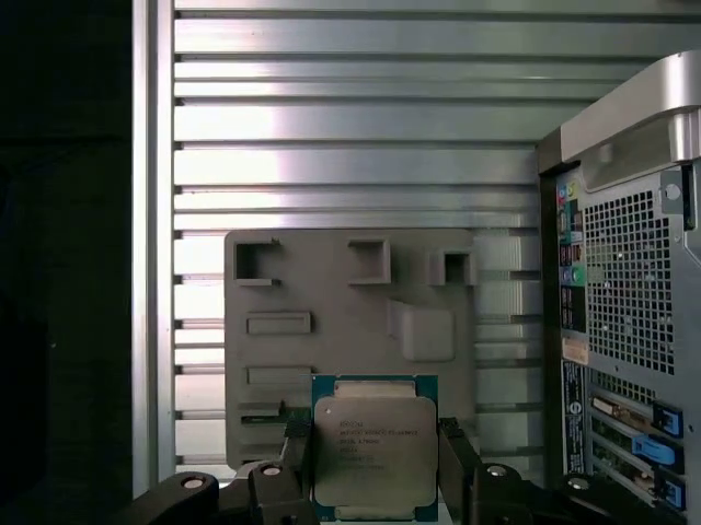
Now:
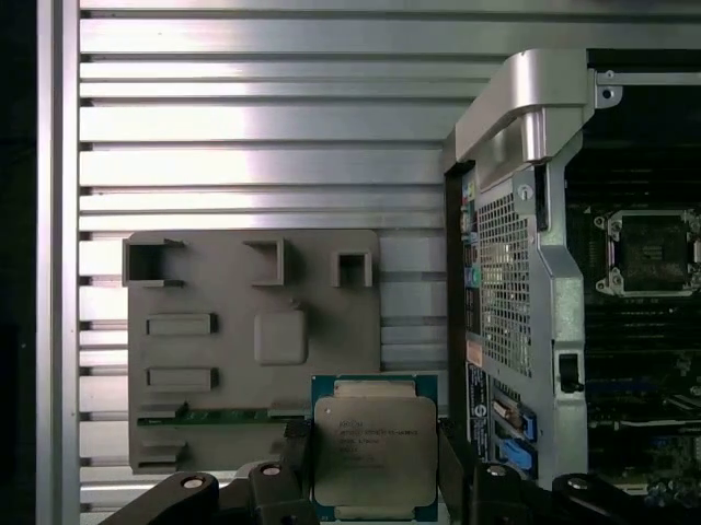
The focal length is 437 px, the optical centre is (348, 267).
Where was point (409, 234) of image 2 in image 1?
[500, 233]
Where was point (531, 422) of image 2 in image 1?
[677, 418]
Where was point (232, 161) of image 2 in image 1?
[326, 160]
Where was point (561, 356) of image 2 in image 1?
out of view
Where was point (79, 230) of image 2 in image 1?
[174, 229]
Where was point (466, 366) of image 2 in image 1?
[561, 364]
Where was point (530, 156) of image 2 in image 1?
[680, 157]
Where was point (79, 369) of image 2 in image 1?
[174, 367]
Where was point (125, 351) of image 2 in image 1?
[221, 350]
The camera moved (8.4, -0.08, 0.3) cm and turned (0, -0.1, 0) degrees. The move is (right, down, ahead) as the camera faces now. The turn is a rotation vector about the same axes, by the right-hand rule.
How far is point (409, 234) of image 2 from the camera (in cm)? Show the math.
Same point in image 1: (500, 233)
Lens distortion: small
Corrected for the turn = (500, 233) rotated by (0, 0.1, 0) degrees = (501, 233)
Shift in x = 501 - 409 = 92 px
Pixels from centre = 501 - 348 = 153 px
Depth = (focal length × move right - pixels from centre × move ahead) / shift = (437 × 8.4 - 153 × 0.3) / 92 = (3670.8 - 45.9) / 92 = 3624.9 / 92 = 39.4 cm
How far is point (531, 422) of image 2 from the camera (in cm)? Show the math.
Same point in image 1: (677, 418)
Lens distortion: small
Corrected for the turn = (677, 418) rotated by (0, 0.1, 0) degrees = (678, 418)
Shift in x = 678 - 531 = 147 px
Pixels from centre = 678 - 348 = 330 px
Depth = (focal length × move right - pixels from centre × move ahead) / shift = (437 × 8.4 - 330 × 0.3) / 147 = (3670.8 - 99) / 147 = 3571.8 / 147 = 24.3 cm
